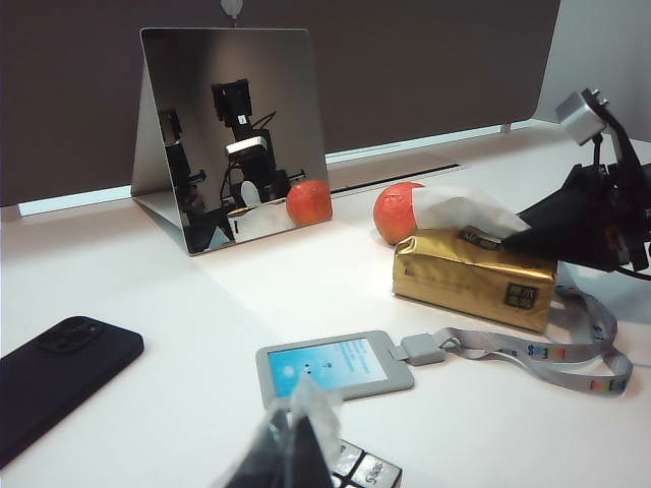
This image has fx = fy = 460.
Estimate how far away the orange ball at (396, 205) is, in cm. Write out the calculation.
Real span ≈ 7.1 cm
Edge pixels: (390, 243), (400, 182)
Apparent span = sqrt((400 - 390)^2 + (243 - 182)^2) = 62 px
Distance = focal length * real span / apparent span = 460 * 7.1 / 62 = 52.7 cm
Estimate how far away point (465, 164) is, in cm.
86.4
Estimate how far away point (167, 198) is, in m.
0.604
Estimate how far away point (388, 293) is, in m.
0.448
